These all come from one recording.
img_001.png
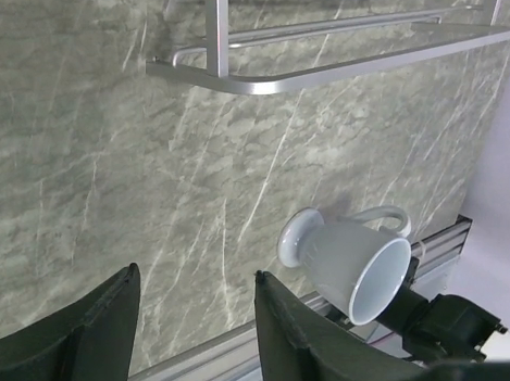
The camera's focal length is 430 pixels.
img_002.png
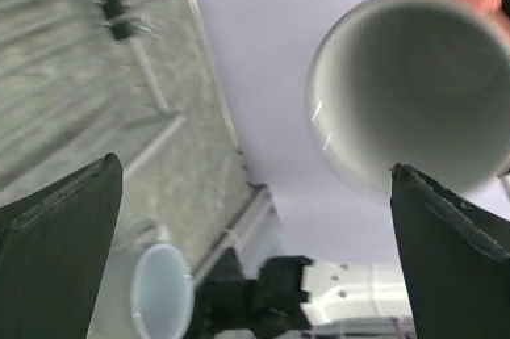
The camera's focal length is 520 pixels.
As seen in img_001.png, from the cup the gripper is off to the left.
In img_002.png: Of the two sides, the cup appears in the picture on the left.
